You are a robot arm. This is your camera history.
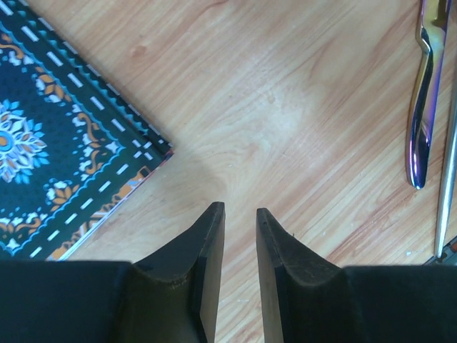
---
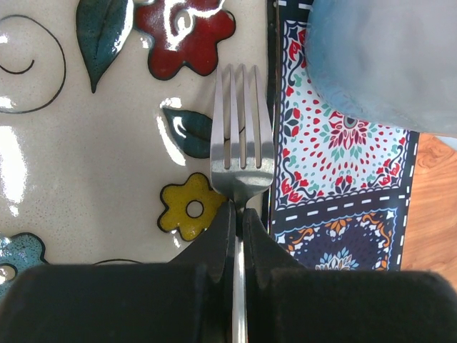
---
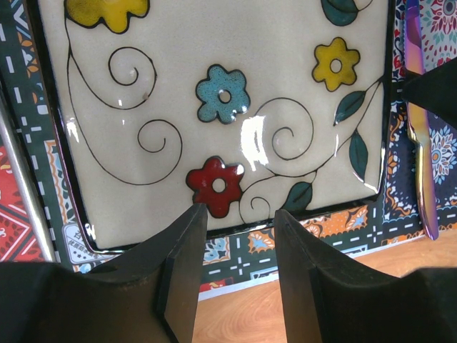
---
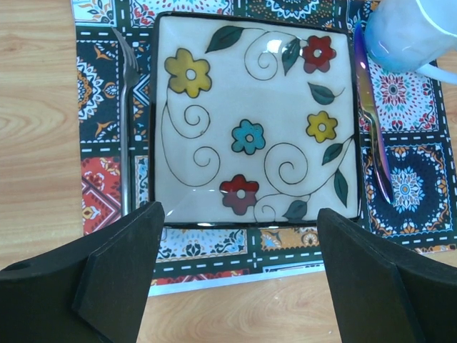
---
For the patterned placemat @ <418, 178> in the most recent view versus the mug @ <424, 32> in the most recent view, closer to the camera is the mug.
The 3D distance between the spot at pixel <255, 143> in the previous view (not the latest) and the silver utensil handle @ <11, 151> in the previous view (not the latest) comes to 0.142 metres.
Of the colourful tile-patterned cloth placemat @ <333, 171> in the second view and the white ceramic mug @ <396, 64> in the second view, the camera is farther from the colourful tile-patterned cloth placemat.
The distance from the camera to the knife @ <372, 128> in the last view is 0.339 metres.
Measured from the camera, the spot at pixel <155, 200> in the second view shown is 0.140 metres away.
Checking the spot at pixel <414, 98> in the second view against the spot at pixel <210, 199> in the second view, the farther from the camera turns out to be the spot at pixel <210, 199> in the second view.
